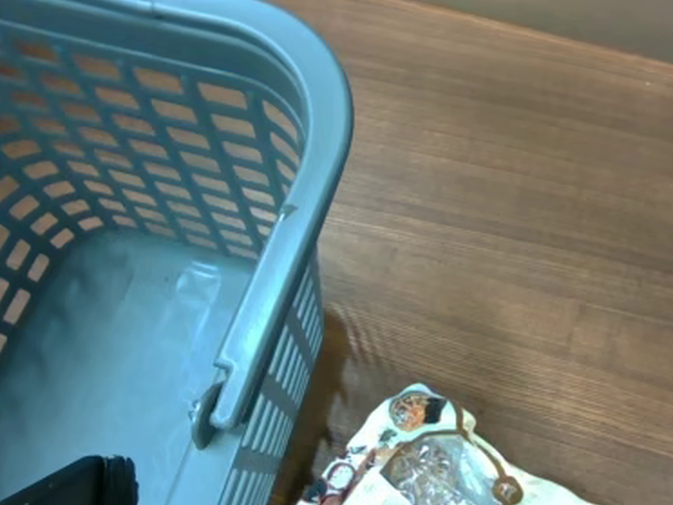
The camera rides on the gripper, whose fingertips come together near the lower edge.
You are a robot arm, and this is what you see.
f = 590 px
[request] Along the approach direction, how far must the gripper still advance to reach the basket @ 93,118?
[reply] 287 mm
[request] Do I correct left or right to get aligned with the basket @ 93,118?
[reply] left
